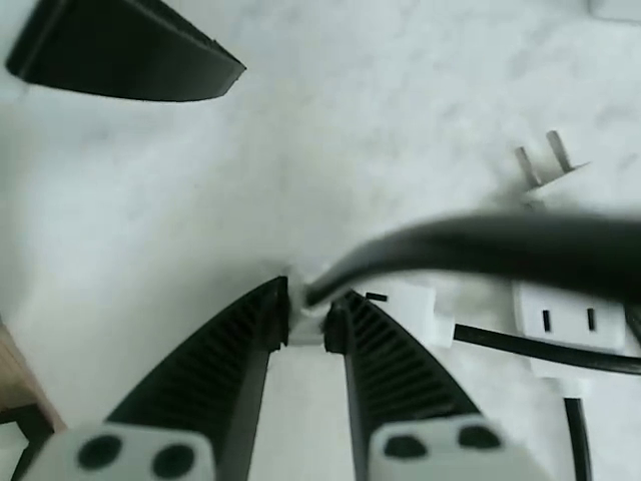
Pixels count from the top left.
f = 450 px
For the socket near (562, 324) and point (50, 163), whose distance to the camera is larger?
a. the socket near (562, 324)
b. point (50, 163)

b

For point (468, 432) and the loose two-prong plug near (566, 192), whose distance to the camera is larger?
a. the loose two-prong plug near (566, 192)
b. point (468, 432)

a

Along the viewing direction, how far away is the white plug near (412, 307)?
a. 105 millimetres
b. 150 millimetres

b

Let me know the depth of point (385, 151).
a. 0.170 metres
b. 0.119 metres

a

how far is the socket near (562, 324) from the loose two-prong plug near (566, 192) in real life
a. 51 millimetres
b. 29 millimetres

a

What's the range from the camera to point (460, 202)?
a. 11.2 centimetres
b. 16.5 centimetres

b

